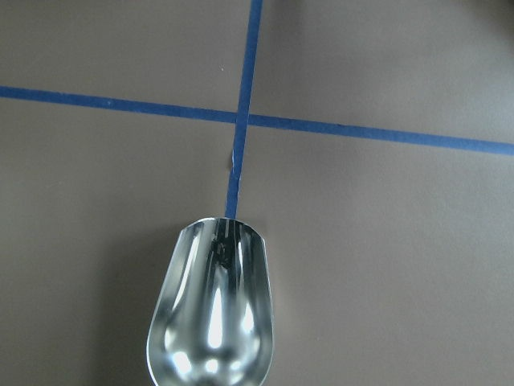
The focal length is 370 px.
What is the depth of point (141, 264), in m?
0.325
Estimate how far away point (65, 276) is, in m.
0.325
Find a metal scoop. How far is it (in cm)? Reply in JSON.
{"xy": [211, 333], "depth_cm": 29.6}
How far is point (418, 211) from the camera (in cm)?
32.6
